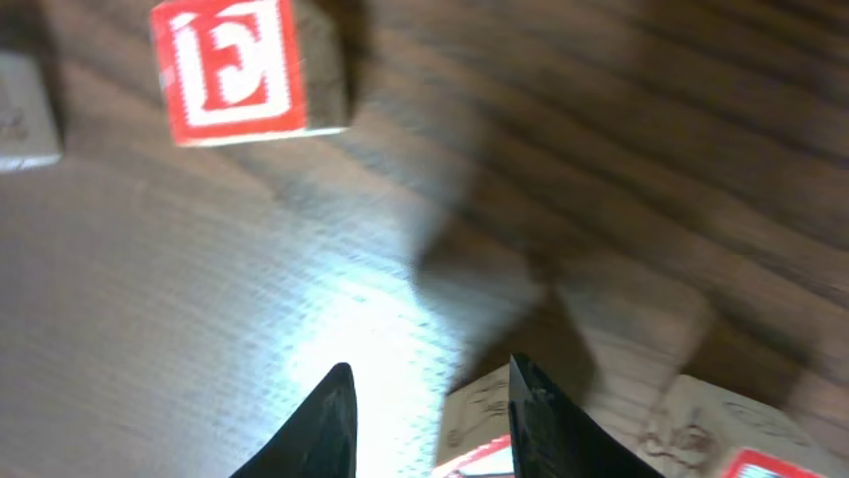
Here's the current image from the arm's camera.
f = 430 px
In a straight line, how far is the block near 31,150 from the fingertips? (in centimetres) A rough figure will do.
13
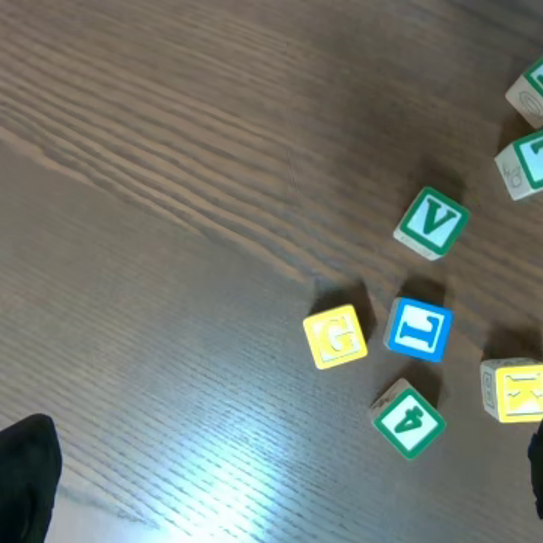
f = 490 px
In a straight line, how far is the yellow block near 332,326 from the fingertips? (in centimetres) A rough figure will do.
18
